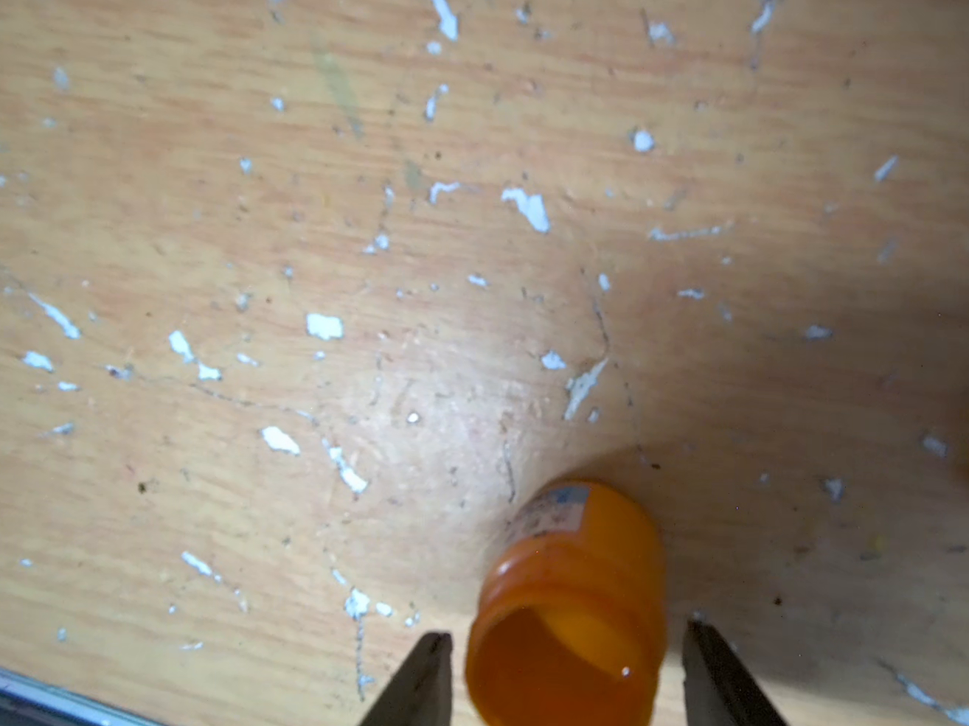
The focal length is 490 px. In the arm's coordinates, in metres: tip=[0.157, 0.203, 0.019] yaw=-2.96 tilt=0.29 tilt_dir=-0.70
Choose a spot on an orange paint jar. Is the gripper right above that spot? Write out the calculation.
Orange paint jar: pixel (573, 567)
Going straight down, the gripper lands at: (571, 601)
Gap right in the picture ≈ 0.005 m
Gap up in the picture ≈ 0.025 m
Picture right, in the arm's axes = (cos(yaw), sin(yaw)) = (cos(-2.96), sin(-2.96)) = (-0.984, -0.181)
Picture up, in the arm's axes = (-sin(yaw), cos(yaw)) = (0.181, -0.984)
Move = gap right * picture right + gap up * picture up = 0.005 * (-0.984, -0.181) + 0.025 * (0.181, -0.984) = (0.000, -0.026) m
Goal = tip + move = (0.157, 0.203) + (0.000, -0.026) = (0.157, 0.177) m
Length of the move = sqrt(0.000^2 + (-0.026)^2) = 0.026 m
Lined up (within 0.02 m)? 0.026 >= 0.02, so no
